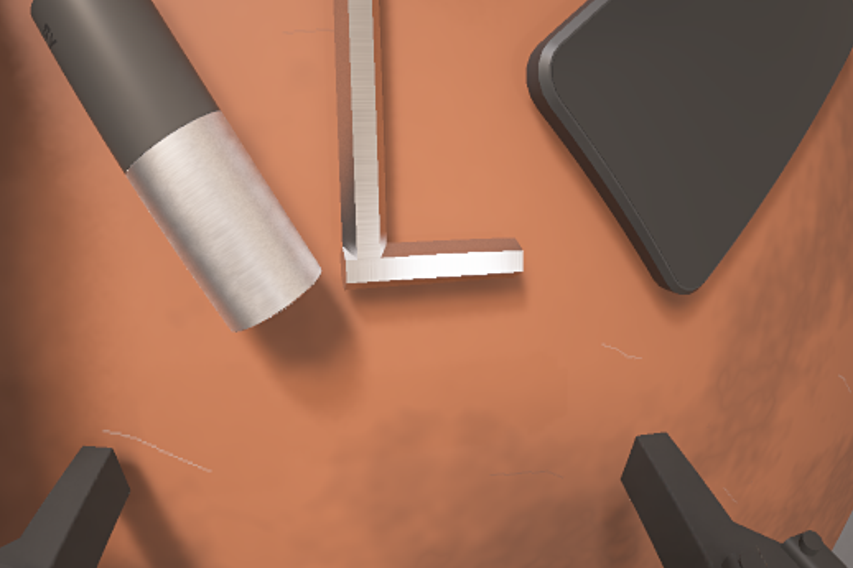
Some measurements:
What's the left/right, up/down, in/out move that gets the jaws onto the hex key? (Unit: millimetres) Answer in a sentence.
Answer: Using the gripper's own axes, the move from the fingertips to the hex key is 2 millimetres to the left, 57 millimetres up and 18 millimetres forward.
What's the left/right, up/down, in/out move that gets the jaws onto point (763, 522)? (Unit: millimetres) Answer in a sentence.
Answer: Using the gripper's own axes, the move from the fingertips to point (763, 522) is 167 millimetres to the right, 81 millimetres down and 31 millimetres forward.
What's the left/right, up/down, in/out move that gets the jaws onto the phone? (Unit: millimetres) Answer in a sentence.
Answer: Using the gripper's own axes, the move from the fingertips to the phone is 72 millimetres to the right, 75 millimetres up and 34 millimetres forward.
